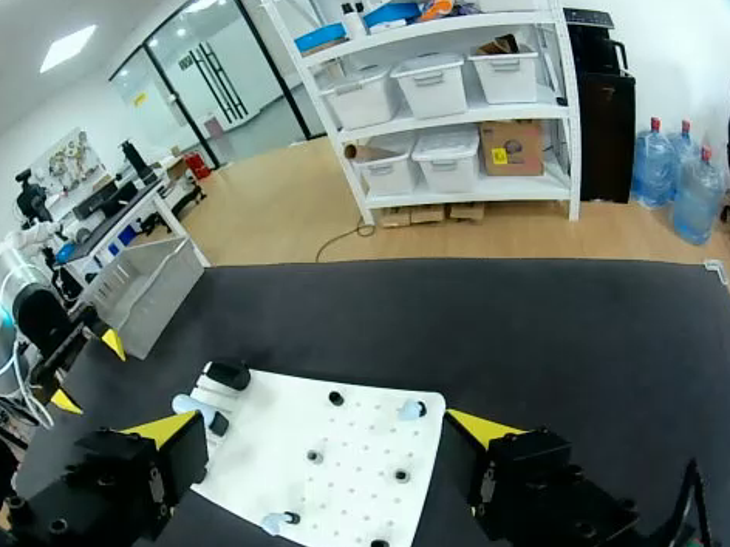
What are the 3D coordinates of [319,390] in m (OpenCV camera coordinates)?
(-0.044, 0.115, 0.307)

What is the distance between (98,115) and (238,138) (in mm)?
2136

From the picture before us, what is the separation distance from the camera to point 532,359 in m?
0.263

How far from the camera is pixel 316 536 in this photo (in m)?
0.197

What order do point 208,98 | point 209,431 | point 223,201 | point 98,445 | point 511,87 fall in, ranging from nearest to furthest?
point 98,445
point 209,431
point 511,87
point 223,201
point 208,98

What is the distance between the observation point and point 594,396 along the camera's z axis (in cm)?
21.5

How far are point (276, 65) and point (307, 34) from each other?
2213 millimetres

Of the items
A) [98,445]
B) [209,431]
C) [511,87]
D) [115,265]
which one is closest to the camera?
[98,445]

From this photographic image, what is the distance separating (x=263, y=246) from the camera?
210.5 centimetres

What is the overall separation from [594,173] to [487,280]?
1543 mm

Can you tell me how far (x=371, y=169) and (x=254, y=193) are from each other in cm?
164.8

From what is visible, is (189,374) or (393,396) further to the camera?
(189,374)

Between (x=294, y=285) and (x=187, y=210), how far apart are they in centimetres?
350.7

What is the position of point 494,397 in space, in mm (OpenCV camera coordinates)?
(113, 103, 251)

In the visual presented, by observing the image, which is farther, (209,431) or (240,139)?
(240,139)

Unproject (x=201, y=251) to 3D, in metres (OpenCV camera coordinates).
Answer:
(-1.304, -0.202, 2.407)

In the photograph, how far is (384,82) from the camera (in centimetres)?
125.3

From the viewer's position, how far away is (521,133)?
4.359 ft

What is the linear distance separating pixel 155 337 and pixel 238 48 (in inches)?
143.14

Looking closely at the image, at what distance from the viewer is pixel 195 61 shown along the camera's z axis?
2911 millimetres

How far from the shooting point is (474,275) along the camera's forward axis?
359 mm

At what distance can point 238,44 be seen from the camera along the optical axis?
108.22 inches

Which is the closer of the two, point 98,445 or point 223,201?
point 98,445
